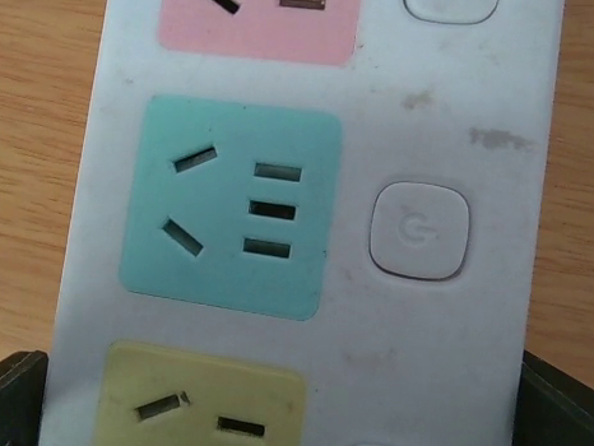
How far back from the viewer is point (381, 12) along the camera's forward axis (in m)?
0.077

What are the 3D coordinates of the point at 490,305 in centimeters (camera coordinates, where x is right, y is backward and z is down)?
(2.8, -7.7, 1.2)

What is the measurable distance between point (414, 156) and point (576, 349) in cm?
6.4

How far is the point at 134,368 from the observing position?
0.256ft

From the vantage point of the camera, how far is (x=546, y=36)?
0.251ft

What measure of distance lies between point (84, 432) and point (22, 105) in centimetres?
7.9

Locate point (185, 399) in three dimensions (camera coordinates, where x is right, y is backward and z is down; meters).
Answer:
(-0.017, -0.078, 0.027)

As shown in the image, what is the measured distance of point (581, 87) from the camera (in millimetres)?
110

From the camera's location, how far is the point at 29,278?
115 mm

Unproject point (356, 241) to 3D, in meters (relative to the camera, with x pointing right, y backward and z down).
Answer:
(0.009, -0.077, 0.003)

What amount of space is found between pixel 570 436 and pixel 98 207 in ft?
0.251

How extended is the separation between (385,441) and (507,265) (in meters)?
0.032

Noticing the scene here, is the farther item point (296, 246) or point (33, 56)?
point (33, 56)

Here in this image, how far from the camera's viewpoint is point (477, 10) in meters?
0.077

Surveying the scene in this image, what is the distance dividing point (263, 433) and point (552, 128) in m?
0.086

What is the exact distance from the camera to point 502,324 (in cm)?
7.7

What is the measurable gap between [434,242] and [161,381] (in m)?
0.047

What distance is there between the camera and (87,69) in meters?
0.115

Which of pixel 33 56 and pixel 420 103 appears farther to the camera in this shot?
pixel 33 56

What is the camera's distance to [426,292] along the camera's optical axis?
77mm
